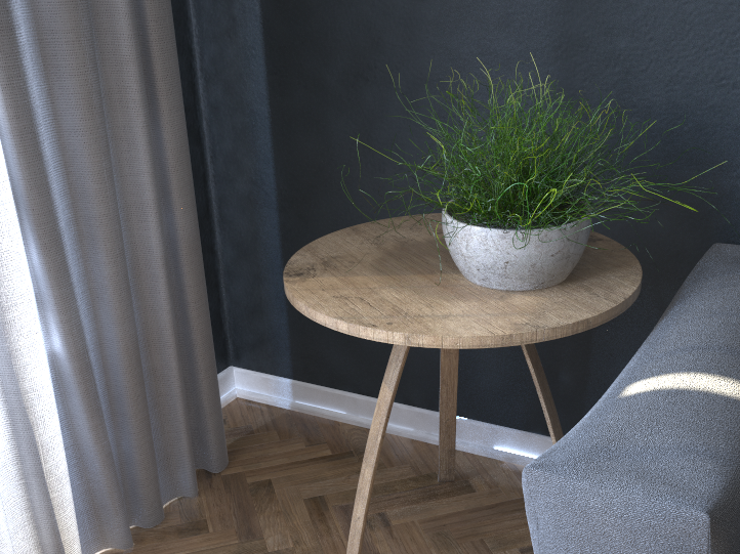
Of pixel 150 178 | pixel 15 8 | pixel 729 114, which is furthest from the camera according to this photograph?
pixel 150 178

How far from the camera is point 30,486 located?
1.61m

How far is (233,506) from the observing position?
194cm

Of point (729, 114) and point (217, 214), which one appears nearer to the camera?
point (729, 114)

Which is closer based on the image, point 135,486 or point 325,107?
point 135,486

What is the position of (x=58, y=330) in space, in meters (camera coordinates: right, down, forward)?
(-0.54, 0.09, 1.60)

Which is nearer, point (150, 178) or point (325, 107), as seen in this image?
point (150, 178)

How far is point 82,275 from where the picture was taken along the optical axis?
5.51 ft

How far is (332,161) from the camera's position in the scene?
80.3 inches

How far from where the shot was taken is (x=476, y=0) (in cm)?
176

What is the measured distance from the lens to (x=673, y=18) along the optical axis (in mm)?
1598

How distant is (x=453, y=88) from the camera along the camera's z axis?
1.84 metres

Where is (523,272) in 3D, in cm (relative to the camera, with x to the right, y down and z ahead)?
(23, -1, 137)

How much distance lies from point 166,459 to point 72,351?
0.42 m

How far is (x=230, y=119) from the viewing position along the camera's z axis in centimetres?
214

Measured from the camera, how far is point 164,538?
1844 millimetres

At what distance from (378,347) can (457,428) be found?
0.87 feet

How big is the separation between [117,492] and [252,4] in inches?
41.8

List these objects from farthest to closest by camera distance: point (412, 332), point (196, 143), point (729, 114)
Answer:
point (196, 143)
point (729, 114)
point (412, 332)

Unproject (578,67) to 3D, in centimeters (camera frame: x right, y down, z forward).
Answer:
(39, -39, 171)

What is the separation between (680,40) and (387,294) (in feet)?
2.31

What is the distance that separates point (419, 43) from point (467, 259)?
0.63 meters

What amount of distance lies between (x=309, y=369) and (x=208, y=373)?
367 mm
